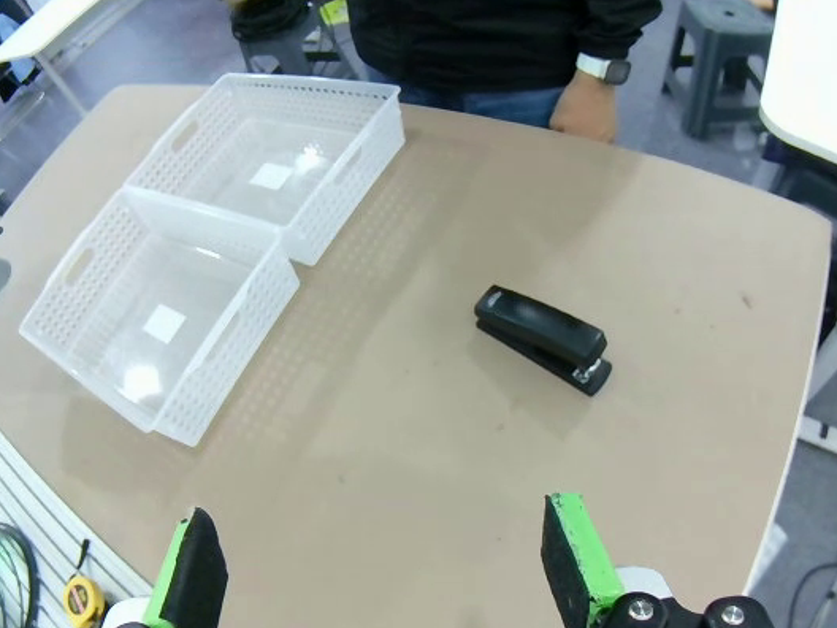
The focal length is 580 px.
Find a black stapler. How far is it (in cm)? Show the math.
Location: (549, 335)
Opposite edges: (484, 294), (609, 372)
Size in the image = sqrt((609 - 484)**2 + (372 - 294)**2) = 147 px
Actual size ~ 11.8 cm
Depth = focal length * actual size / size in the image = 580 * 11.8 / 147 = 46.6 cm
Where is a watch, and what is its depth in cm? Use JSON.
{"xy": [612, 72], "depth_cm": 56.5}
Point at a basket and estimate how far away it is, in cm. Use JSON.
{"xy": [281, 151], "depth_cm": 65.4}
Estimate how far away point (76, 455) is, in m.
0.530
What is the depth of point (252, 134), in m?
0.685
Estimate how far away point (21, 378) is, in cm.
60.3
